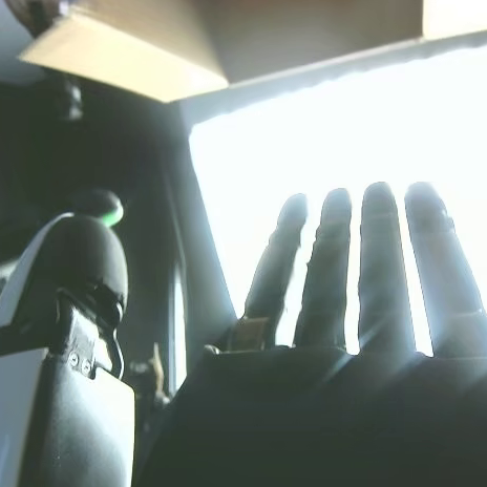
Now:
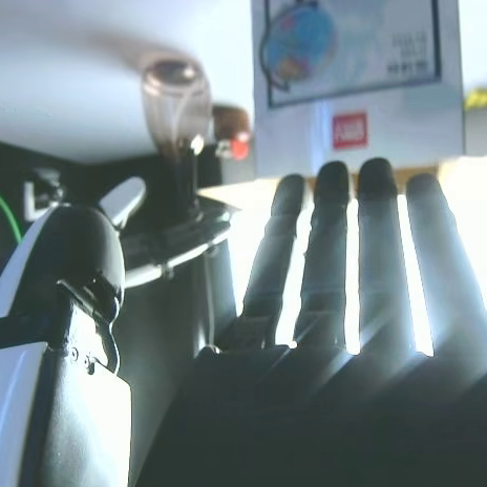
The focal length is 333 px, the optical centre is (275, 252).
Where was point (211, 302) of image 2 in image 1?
[179, 232]
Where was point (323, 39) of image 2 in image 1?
out of view
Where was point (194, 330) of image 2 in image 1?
[166, 263]
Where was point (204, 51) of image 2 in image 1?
out of view
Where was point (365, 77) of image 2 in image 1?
out of view
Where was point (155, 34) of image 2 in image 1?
out of view
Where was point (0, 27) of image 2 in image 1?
out of view
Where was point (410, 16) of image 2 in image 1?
out of view
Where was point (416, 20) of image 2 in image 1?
out of view
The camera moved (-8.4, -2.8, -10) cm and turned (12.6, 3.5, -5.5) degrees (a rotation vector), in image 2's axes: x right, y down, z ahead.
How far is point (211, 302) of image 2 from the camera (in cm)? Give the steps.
In image 1: (179, 232)
Lens distortion: small
With the camera's turn undone = (179, 232) rotated by (-12.6, -3.5, 5.5) degrees = (154, 296)
Shift in x = 154 - 211 = -57 px
Pixels from centre = 154 - 275 = -121 px
Depth = (focal length * move right - pixels from centre * move ahead) / shift = (333 * (-8.4) - (-121) * (-10)) / (-57) = (-2797.2 - 1210) / (-57) = -4007.2 / (-57) = 70.3 cm
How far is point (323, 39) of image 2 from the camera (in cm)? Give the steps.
In image 1: out of view, so can't triangulate
Estimated depth: about 24.8 cm
